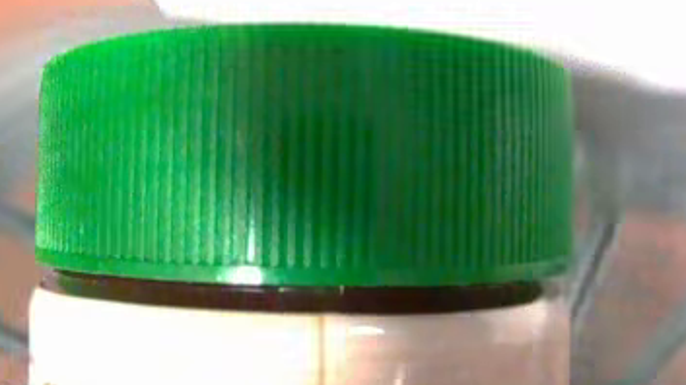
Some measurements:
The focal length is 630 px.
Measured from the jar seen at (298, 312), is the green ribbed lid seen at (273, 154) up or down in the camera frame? up
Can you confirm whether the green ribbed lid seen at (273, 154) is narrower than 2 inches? Yep.
